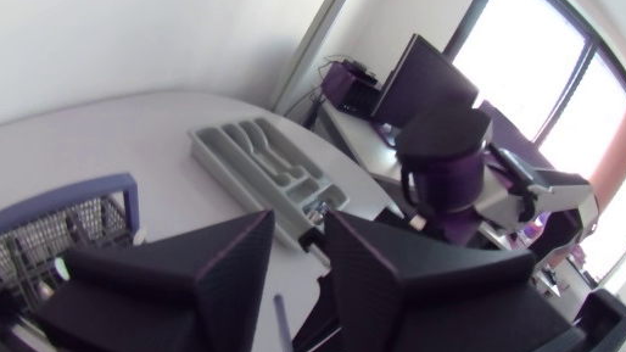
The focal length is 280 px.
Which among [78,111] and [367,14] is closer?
[78,111]

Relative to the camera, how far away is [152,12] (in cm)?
51.8

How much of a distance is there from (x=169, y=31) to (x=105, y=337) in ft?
2.640

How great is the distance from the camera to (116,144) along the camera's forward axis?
0.487m

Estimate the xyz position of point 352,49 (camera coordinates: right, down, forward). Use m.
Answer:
(0.333, -1.021, 2.063)

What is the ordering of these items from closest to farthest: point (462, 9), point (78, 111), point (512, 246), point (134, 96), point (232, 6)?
1. point (78, 111)
2. point (134, 96)
3. point (232, 6)
4. point (512, 246)
5. point (462, 9)

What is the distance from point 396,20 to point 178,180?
2.045 metres

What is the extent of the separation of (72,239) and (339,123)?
45.96 inches

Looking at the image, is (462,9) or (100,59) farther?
(462,9)

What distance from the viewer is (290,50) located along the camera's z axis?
4.172ft

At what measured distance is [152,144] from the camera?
55.1cm

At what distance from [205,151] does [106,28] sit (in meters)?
0.390

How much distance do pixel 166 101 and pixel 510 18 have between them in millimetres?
2488

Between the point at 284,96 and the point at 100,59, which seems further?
the point at 284,96

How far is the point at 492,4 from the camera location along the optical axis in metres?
1.578

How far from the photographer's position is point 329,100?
1.422m

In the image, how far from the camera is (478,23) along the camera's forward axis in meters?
1.702

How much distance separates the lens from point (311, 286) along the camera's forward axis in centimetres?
49.8

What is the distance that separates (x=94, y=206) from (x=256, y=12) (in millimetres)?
878

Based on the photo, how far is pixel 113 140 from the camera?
1.598 feet

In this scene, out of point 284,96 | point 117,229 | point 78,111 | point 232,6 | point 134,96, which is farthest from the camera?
point 284,96

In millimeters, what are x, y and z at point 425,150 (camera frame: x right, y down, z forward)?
(69, -14, 159)

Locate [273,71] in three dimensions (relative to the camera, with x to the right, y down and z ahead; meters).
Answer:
(-0.192, -0.511, 1.274)
